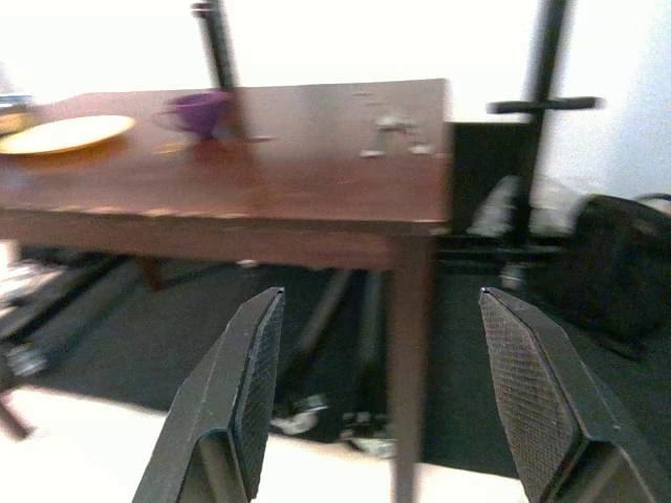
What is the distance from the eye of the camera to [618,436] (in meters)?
0.06

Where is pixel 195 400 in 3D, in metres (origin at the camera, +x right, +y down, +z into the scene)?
(-0.024, 0.026, 0.072)

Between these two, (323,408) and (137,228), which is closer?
(137,228)

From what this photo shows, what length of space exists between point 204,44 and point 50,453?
112.2 centimetres

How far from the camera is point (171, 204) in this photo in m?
0.53

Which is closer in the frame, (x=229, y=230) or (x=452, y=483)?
(x=229, y=230)

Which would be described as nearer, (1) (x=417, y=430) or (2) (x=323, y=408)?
(1) (x=417, y=430)

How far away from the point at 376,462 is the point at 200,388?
36.14 inches

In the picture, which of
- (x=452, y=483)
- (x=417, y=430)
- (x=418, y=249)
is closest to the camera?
(x=418, y=249)

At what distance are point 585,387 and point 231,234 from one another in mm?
457

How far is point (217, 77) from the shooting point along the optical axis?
4.132 feet

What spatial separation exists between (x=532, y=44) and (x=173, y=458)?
1212 millimetres

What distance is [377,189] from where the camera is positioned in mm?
504

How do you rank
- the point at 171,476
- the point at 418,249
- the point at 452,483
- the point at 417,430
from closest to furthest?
the point at 171,476 → the point at 418,249 → the point at 417,430 → the point at 452,483

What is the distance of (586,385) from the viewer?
0.240ft

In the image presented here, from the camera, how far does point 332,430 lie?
0.92 meters

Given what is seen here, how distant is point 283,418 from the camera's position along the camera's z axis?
0.92 metres

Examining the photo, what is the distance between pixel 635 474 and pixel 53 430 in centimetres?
125.9

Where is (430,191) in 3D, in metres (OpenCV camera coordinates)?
(0.108, -0.063, 0.485)

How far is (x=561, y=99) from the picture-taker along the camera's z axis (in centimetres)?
98.7

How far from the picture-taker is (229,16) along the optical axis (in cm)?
121.4

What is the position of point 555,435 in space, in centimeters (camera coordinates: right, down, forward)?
(3.8, 3.3, 7.3)

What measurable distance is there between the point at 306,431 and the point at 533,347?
945 millimetres
